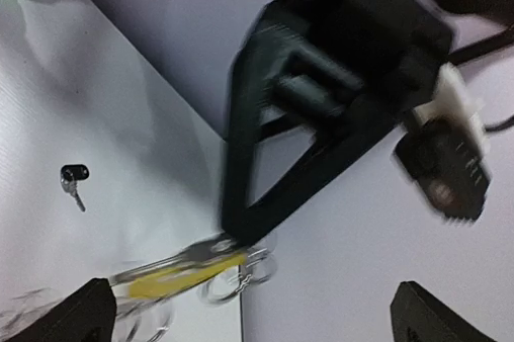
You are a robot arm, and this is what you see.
Prompt: pointing line of jaws within 4.4 cm of the yellow tag
[A] Yes [B] No
Response: A

Prompt: How far does the TCP still need to travel forward to reach the level of the yellow tag?
[A] 1.7 cm [B] 3.8 cm [C] 8.3 cm
Response: A

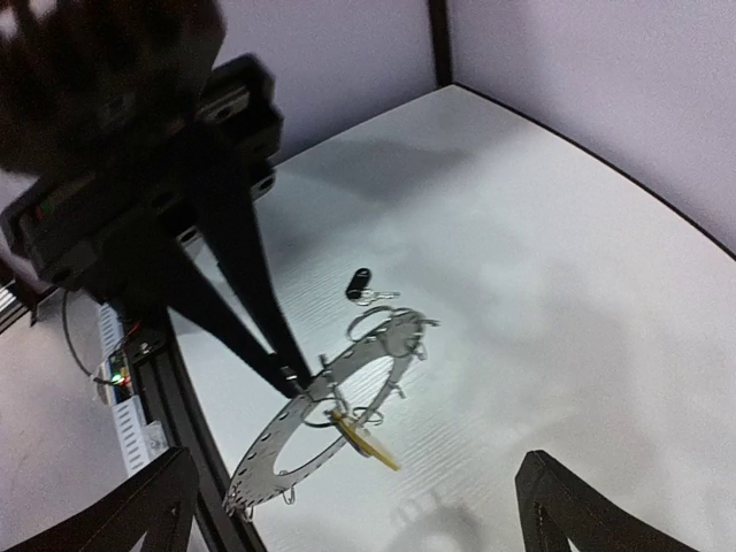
Prompt: How far does the TCP still need to travel forward to reach the level of the silver key?
[A] 22.9 cm [B] 36.1 cm
Response: B

